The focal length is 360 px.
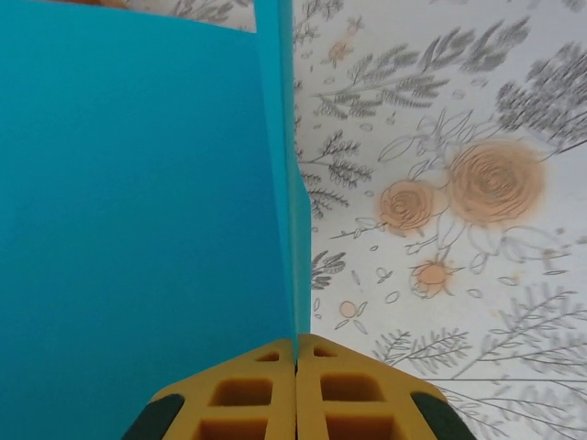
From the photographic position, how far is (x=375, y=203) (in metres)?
0.197

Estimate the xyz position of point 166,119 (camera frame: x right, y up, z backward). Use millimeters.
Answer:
(-67, 54, -195)

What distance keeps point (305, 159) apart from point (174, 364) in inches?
5.16

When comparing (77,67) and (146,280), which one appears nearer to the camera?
(146,280)

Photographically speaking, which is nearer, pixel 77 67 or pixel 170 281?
pixel 170 281

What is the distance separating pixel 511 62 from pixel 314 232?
5.11 inches

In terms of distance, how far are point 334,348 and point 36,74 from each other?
21.8 cm

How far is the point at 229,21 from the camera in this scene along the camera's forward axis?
243mm

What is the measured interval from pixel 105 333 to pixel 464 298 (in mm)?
175

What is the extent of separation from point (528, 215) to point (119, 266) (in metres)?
0.196

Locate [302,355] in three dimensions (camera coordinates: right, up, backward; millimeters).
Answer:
(3, -29, -79)

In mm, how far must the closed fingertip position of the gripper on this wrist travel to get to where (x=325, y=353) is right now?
14

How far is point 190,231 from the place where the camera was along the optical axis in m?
0.182

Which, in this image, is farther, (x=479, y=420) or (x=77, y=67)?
(x=77, y=67)

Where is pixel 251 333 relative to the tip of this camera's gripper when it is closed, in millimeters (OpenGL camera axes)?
(-20, -20, -80)

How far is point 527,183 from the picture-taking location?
0.166m

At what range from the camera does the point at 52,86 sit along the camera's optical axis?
0.641 feet

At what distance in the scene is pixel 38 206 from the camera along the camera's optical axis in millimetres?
183

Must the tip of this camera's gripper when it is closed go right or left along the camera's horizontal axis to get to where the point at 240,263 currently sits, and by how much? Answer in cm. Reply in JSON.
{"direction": "left", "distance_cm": 2.6}

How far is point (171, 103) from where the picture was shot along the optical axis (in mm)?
197

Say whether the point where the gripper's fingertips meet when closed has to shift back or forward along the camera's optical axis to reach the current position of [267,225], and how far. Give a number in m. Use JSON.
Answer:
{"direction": "forward", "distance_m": 0.091}

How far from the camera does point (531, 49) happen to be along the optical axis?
166 mm

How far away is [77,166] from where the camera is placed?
0.187 metres

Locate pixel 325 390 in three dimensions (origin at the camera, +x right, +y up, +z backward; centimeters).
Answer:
(0.7, -3.4, -7.1)

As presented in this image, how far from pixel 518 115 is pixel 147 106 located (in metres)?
0.188
